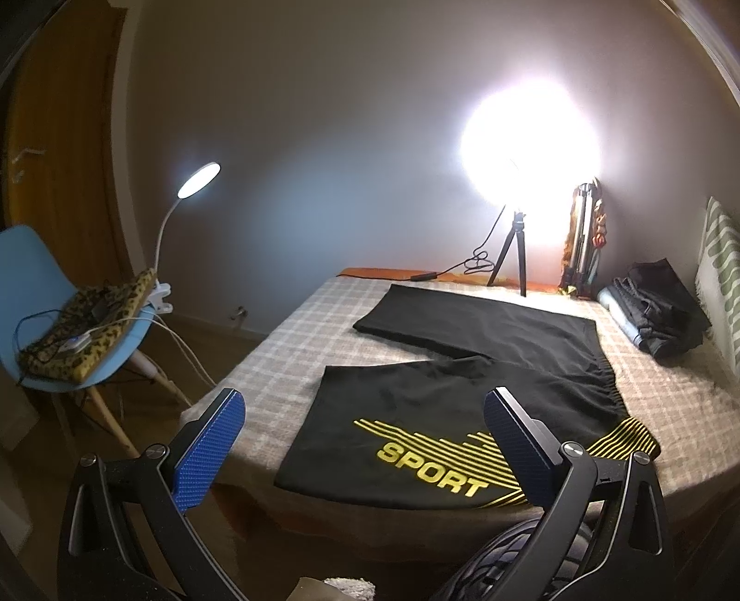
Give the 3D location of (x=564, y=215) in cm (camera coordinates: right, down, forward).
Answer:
(53.8, -24.5, 59.4)

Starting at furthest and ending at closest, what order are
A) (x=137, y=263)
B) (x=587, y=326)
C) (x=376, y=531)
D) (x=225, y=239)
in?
1. (x=137, y=263)
2. (x=225, y=239)
3. (x=587, y=326)
4. (x=376, y=531)

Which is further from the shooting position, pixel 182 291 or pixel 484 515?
pixel 182 291

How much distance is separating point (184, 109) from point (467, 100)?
3.413 ft

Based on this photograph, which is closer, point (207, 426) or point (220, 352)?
point (207, 426)

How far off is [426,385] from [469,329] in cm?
17.2

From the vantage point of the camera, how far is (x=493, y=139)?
1.710 ft

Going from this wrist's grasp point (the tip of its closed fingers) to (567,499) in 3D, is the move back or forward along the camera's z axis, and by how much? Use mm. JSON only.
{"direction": "back", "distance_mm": 86}

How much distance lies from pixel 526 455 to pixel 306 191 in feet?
2.80

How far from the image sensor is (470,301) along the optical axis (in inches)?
23.64

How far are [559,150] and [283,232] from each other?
34.21 inches

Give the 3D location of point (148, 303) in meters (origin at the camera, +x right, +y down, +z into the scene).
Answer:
(-0.556, -0.008, 0.579)

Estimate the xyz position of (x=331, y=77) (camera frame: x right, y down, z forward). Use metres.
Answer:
(-0.091, -0.642, 0.602)

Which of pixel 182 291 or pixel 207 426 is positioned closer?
pixel 207 426

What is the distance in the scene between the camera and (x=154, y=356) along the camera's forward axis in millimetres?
1113

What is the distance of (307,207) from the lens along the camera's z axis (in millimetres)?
820

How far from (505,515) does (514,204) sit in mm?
635

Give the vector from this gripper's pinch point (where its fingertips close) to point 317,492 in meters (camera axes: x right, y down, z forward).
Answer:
(-0.050, 0.166, 0.125)

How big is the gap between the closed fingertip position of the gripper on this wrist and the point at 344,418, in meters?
0.24

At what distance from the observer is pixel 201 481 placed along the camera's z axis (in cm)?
6.8

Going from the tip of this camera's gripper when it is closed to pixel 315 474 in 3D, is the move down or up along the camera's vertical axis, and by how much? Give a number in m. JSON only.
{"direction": "down", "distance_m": 0.154}

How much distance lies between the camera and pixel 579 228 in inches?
22.21

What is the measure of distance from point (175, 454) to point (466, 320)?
0.53m

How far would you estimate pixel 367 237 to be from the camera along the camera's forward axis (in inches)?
31.70

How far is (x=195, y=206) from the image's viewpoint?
95.6 centimetres

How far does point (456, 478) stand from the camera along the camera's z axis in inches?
9.95

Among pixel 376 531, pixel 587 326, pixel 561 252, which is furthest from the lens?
pixel 561 252
